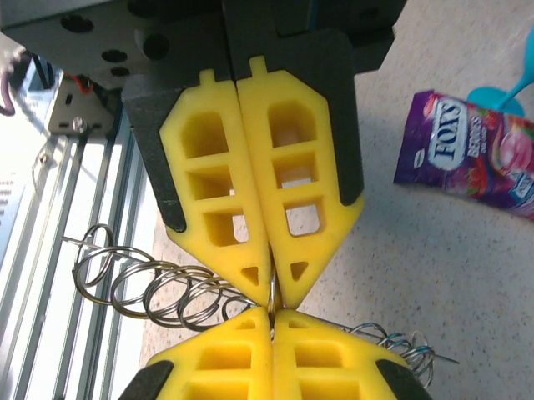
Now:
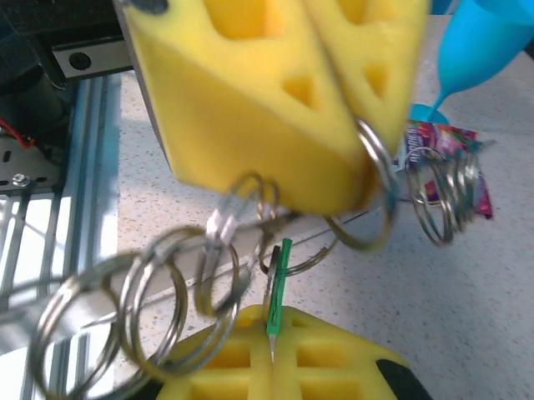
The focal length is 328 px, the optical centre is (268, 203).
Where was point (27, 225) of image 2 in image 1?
[82, 168]
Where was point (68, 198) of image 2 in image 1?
[119, 147]
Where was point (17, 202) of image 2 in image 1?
[74, 144]
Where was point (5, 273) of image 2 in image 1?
[62, 209]
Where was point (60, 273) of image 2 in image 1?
[107, 217]
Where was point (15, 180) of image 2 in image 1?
[74, 124]
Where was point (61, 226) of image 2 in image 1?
[111, 173]
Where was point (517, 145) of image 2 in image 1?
out of view
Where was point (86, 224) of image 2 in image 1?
[133, 174]
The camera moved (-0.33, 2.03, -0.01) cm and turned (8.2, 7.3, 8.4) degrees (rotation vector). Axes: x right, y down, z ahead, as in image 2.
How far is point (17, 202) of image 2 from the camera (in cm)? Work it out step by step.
Same point in image 1: (74, 144)
Lens distortion: small
With the camera's turn undone = (74, 144) rotated by (-8.2, -7.3, -8.4) degrees = (11, 223)
Shift in y = 223 - 202 = 21 px
Pixels from centre = 223 - 203 = 20 px
Depth = (focal length * move down - pixels from centre * move ahead) / shift = (328 * 2.03 - 20 * (-0.01)) / 21 = (665.84 - (-0.2)) / 21 = 666.04 / 21 = 31.7 cm
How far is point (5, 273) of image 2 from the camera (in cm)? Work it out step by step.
Same point in image 1: (62, 209)
Lens distortion: small
With the camera's turn undone = (62, 209) rotated by (-8.2, -7.3, -8.4) degrees = (0, 296)
Shift in y = 296 - 273 = 23 px
Pixels from centre = 296 - 203 = 93 px
Depth = (focal length * move down - pixels from centre * move ahead) / shift = (328 * 2.03 - 93 * (-0.01)) / 23 = (665.84 - (-0.93)) / 23 = 666.77 / 23 = 29.0 cm
